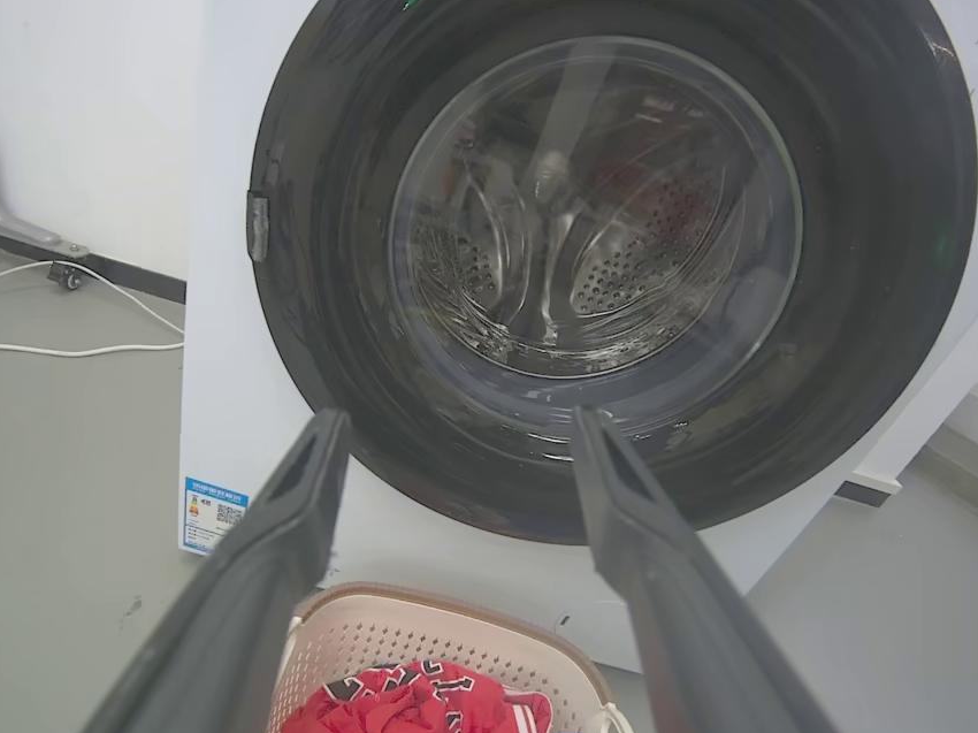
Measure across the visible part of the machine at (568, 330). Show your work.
Actual span ≈ 63.6 cm
Edge pixels: (186, 330), (960, 330)
Span in the image = 960 - 186 = 774 px
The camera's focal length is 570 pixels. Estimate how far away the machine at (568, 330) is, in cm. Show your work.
Distance from the camera = focal length × actual span / span in the image = 570 × 63.6 / 774 = 46.8 cm
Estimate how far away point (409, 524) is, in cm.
58.7
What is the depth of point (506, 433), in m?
0.502
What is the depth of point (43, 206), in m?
1.063
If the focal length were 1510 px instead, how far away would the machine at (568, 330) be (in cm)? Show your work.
Distance from the camera = focal length × actual span / span in the image = 1510 × 63.6 / 774 = 124.1 cm
